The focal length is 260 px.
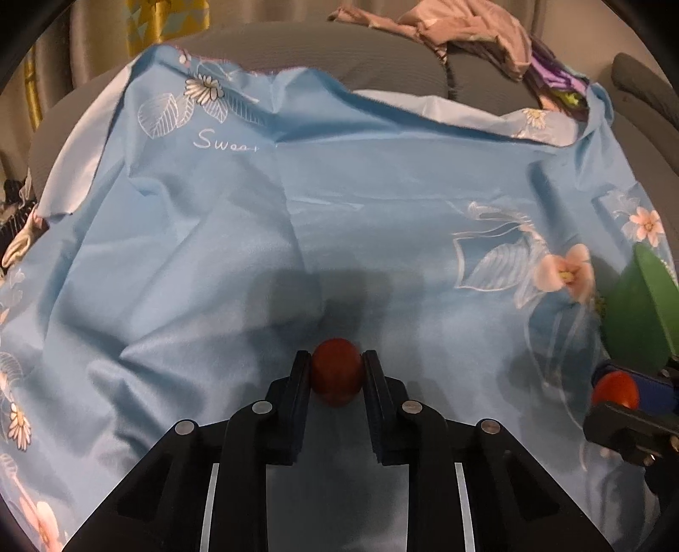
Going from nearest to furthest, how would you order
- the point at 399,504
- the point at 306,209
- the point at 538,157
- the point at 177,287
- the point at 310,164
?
the point at 399,504
the point at 177,287
the point at 306,209
the point at 310,164
the point at 538,157

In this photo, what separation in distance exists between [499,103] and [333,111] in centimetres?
33.5

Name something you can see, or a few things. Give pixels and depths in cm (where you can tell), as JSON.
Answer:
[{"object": "blue floral cloth", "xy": [296, 237]}, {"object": "red cherry tomato", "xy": [337, 372], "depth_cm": 10.4}]

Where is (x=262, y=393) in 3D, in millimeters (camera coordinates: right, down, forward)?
(-38, 52, 121)

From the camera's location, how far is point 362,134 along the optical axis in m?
0.325

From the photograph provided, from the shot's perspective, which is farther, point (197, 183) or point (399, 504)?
point (197, 183)

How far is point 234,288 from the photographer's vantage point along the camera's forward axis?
124 millimetres

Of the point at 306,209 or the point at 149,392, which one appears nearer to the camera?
the point at 149,392

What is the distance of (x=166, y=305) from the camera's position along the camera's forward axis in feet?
0.392

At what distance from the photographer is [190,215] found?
0.594ft

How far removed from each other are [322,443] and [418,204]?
201mm

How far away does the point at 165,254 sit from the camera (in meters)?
0.164

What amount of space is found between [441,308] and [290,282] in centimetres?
8.5

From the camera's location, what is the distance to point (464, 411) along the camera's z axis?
12.0 centimetres

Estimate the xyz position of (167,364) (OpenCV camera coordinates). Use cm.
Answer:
(-8.4, 3.6, 10.5)

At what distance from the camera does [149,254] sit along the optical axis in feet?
0.539

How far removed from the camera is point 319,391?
4.24 inches

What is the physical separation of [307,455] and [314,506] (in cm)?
2.7
